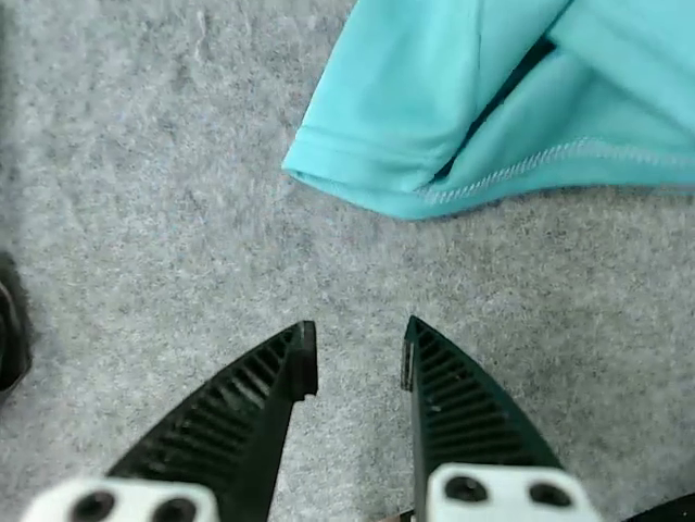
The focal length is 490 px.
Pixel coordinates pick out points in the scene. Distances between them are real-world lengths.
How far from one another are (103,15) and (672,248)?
265 millimetres

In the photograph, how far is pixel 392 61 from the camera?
19.5 centimetres

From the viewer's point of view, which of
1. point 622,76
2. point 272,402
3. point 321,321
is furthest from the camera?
point 321,321

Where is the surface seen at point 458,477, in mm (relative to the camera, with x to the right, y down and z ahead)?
(19, 34, 76)

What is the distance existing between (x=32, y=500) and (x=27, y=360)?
0.252ft

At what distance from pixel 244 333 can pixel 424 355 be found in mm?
131

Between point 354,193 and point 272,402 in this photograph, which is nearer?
point 272,402

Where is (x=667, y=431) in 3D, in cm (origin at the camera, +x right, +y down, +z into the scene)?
(14.7, 7.7, 21.7)

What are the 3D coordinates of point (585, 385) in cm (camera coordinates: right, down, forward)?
(11.1, 5.7, 21.8)

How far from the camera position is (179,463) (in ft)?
0.274

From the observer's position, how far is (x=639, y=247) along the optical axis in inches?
8.19

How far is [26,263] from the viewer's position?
0.238 m

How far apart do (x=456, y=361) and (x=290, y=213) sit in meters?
0.126

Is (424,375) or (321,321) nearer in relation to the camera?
(424,375)

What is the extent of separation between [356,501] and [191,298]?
0.124 metres

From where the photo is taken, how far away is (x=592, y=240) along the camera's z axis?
0.209 metres

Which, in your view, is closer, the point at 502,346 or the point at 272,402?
the point at 272,402

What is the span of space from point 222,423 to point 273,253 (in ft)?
0.445

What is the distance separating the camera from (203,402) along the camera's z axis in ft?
0.325

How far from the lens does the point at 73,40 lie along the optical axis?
222 mm

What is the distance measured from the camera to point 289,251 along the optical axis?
0.733 ft

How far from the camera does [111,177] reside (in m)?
0.227

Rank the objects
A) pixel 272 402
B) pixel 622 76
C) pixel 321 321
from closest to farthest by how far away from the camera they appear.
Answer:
pixel 272 402, pixel 622 76, pixel 321 321
